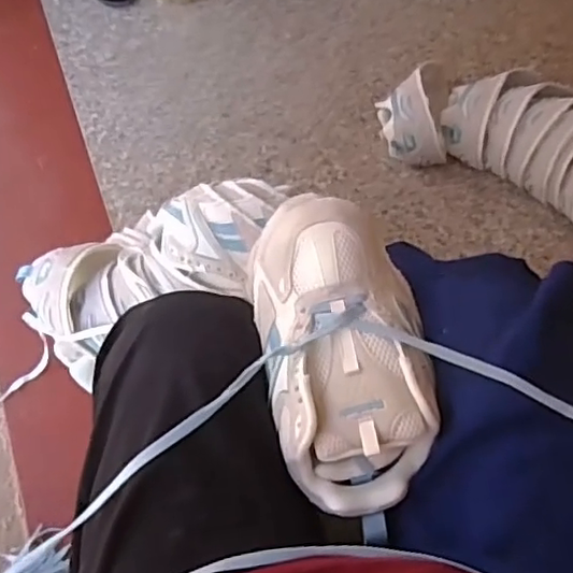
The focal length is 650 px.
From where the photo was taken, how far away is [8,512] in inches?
33.74

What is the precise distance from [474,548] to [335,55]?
0.970 m

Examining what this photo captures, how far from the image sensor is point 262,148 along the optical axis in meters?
1.096

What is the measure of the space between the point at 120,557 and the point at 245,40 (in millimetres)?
1003

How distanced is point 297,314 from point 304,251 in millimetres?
48

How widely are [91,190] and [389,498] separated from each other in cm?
78.3

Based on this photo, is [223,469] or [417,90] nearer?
[223,469]

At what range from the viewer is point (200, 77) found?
1.155 m

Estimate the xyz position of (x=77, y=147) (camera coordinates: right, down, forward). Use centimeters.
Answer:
(-34.9, -23.1, 109.0)

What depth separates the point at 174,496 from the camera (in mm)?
415

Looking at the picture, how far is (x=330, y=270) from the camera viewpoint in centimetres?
47.5

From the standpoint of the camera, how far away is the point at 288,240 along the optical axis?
489mm

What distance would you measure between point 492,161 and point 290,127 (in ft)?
1.118

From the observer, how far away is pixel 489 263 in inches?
20.53

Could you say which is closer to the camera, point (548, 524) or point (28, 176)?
point (548, 524)

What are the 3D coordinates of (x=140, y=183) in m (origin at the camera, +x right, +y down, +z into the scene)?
(-0.238, -0.167, 1.059)

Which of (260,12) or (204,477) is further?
(260,12)

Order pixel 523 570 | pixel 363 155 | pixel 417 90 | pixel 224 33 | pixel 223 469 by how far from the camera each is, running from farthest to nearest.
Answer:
pixel 224 33 → pixel 363 155 → pixel 417 90 → pixel 223 469 → pixel 523 570

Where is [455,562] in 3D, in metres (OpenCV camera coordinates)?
(0.103, 0.170, 0.394)

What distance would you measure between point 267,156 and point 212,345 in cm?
67.3

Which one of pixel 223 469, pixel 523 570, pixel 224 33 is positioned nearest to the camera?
pixel 523 570

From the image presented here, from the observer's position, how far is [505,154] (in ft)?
3.255

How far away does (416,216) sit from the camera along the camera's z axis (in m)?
1.037
